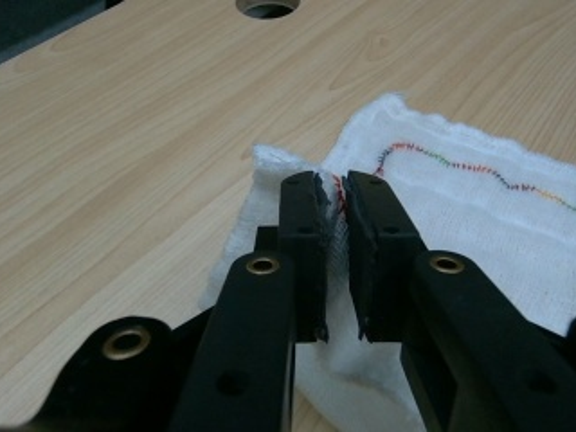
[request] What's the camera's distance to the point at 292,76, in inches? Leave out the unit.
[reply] 10.0
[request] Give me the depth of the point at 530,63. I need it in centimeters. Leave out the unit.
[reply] 25.5
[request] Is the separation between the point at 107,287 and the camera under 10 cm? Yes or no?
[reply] no
